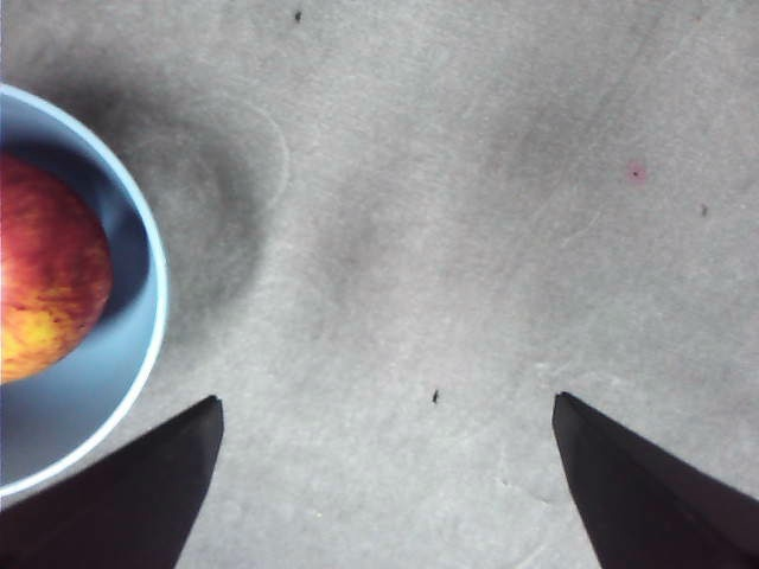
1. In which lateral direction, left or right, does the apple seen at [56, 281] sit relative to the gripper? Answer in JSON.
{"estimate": "left"}
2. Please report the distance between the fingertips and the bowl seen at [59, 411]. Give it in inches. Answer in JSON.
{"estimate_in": 5.0}
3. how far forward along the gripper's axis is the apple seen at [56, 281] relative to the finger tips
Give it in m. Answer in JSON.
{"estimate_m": 0.036}
